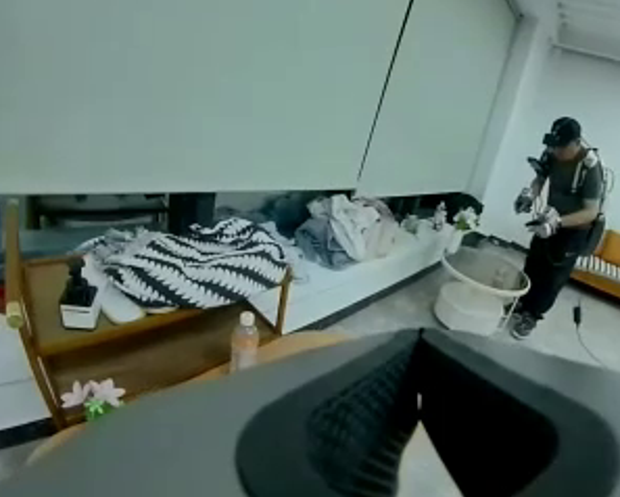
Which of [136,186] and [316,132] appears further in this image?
[316,132]

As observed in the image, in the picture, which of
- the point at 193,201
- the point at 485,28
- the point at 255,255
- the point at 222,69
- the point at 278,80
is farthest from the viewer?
the point at 485,28

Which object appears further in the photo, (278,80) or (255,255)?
(278,80)

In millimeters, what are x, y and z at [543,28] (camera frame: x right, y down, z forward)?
(2266, -2240, 2105)

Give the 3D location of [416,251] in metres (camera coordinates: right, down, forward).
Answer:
(0.754, 0.039, 2.217)

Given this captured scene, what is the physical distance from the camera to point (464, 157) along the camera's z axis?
255.6cm

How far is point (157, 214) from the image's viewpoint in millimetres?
1731

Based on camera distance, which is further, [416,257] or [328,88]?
[416,257]

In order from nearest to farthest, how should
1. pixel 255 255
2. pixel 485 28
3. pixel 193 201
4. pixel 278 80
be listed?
pixel 255 255, pixel 278 80, pixel 193 201, pixel 485 28

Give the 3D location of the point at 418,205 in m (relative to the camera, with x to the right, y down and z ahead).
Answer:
(0.851, -0.329, 2.410)

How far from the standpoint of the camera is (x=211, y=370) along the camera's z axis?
910 millimetres

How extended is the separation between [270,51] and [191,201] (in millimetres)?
661

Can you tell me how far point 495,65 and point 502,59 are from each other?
0.155m

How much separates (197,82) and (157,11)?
10.11 inches

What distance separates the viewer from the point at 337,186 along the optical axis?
1.662m

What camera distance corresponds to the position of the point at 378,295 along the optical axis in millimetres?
2125

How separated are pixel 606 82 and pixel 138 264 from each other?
4392mm

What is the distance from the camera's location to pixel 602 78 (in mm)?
2231

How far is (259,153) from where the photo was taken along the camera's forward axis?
50.58 inches

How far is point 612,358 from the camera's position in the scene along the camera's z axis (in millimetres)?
1667

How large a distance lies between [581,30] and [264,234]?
13.606 feet

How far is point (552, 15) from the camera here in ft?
6.710

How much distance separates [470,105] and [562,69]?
186.7cm
